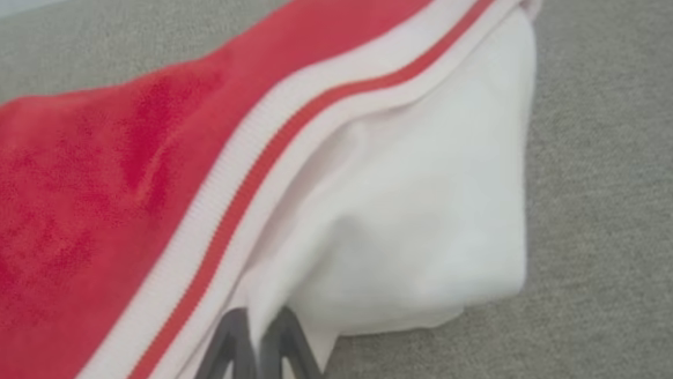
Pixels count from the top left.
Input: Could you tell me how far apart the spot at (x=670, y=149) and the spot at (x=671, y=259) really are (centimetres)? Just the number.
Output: 3.8
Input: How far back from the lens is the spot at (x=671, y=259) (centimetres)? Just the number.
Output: 13.5
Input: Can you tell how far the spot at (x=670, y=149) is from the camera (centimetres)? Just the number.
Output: 16.2
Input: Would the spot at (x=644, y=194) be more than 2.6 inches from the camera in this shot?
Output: Yes
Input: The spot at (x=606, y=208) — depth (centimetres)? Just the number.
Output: 14.8
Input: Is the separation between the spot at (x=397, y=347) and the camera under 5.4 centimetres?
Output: No
